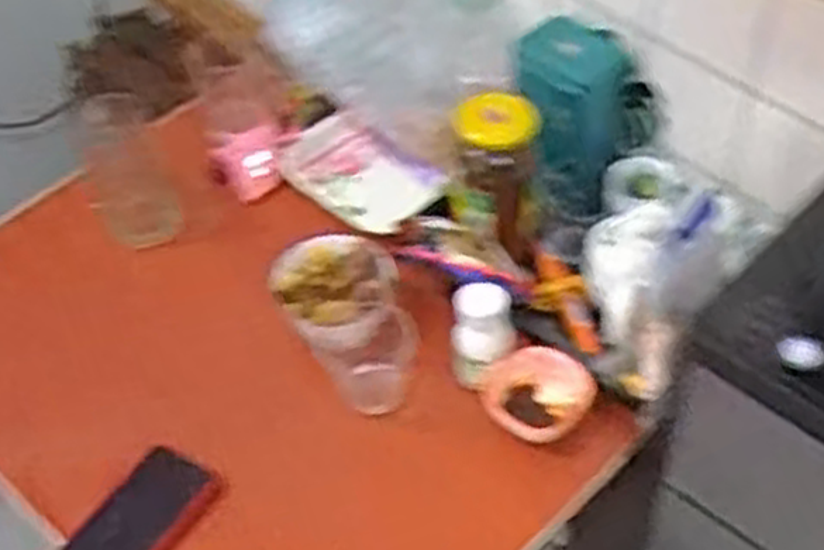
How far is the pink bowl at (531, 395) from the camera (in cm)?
102.0
